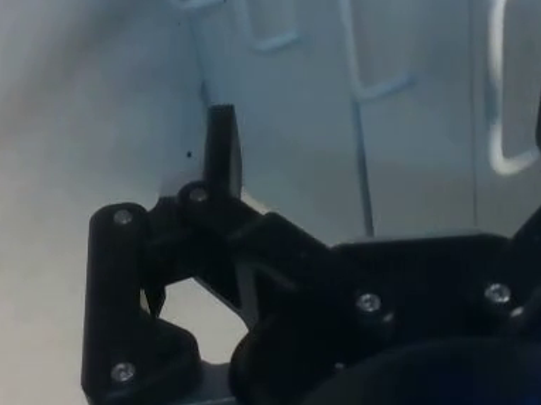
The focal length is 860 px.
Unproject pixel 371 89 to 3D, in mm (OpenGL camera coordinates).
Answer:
(41, 46, -350)

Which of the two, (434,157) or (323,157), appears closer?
(434,157)

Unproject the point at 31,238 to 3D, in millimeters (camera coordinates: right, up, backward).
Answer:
(-146, -22, -529)

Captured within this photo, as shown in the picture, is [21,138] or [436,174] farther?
[21,138]

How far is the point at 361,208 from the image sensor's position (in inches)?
15.98

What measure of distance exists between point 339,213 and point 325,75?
0.250 feet

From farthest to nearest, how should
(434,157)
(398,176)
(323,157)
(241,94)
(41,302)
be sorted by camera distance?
1. (41,302)
2. (241,94)
3. (323,157)
4. (398,176)
5. (434,157)

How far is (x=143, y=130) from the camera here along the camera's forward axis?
538 millimetres

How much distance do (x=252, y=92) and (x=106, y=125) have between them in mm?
102

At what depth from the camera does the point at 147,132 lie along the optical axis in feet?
1.77

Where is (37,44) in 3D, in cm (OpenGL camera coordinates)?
(-12.9, 8.7, -48.3)

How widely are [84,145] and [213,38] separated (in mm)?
102

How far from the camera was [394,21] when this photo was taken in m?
0.32

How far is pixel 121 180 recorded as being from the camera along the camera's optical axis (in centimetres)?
54.4

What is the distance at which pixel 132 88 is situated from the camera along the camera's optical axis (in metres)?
0.52

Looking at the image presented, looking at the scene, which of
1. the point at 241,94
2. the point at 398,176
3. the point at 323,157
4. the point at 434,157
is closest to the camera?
the point at 434,157

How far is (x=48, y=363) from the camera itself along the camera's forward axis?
1.882ft

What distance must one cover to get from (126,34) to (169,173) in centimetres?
9.7

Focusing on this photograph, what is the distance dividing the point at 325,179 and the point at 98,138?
16.5cm

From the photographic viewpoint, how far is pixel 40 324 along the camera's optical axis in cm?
55.8

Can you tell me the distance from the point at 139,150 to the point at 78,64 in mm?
69

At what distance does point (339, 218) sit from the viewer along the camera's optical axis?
431 millimetres

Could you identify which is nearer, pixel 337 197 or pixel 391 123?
pixel 391 123
